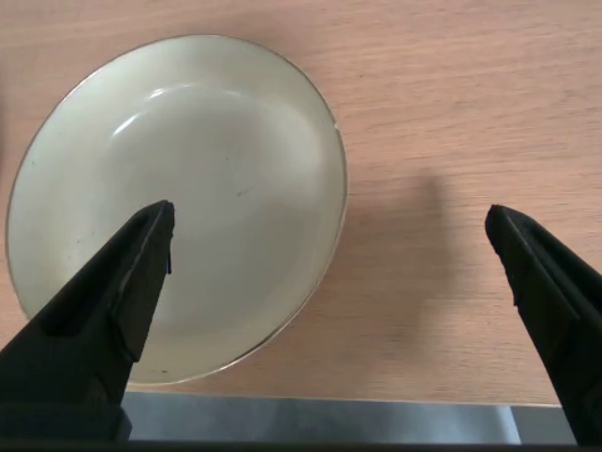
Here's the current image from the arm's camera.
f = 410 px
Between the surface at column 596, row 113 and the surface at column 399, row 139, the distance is eight centimetres.
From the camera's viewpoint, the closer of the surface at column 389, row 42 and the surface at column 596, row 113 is the surface at column 596, row 113.
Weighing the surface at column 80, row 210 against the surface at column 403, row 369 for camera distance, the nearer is the surface at column 403, row 369.
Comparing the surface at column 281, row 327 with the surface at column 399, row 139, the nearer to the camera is the surface at column 281, row 327.
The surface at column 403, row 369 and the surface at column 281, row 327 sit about five centimetres from each other.
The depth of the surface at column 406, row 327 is sixteen centimetres.
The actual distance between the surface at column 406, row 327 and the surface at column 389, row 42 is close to fourteen centimetres.
